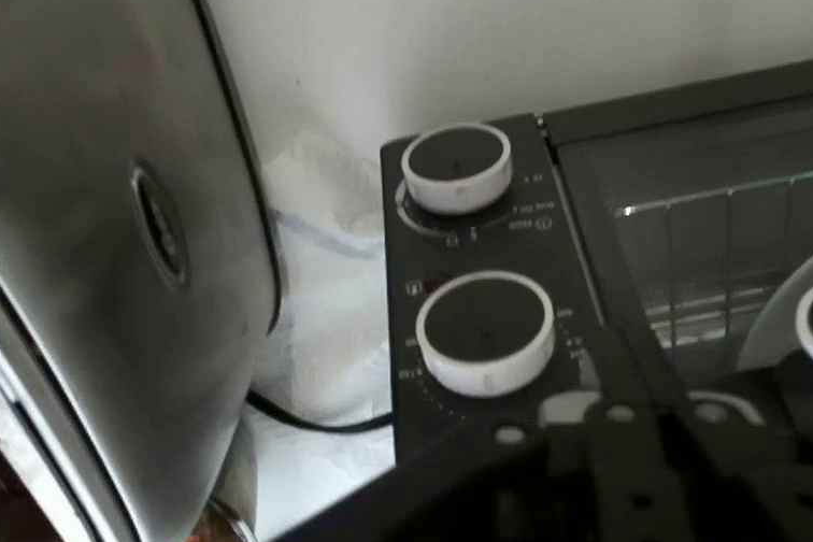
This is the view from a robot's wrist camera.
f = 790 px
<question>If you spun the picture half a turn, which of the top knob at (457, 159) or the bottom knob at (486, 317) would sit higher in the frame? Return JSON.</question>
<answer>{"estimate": "the bottom knob"}</answer>
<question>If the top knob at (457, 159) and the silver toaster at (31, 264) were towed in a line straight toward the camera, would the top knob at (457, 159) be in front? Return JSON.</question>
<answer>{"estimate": "no"}</answer>
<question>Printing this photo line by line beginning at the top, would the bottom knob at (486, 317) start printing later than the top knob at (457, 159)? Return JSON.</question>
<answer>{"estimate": "yes"}</answer>
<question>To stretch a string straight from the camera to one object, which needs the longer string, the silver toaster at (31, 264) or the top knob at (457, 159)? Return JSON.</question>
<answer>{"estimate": "the top knob"}</answer>
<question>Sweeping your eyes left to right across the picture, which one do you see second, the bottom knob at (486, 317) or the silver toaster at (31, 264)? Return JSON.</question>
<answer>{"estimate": "the bottom knob"}</answer>
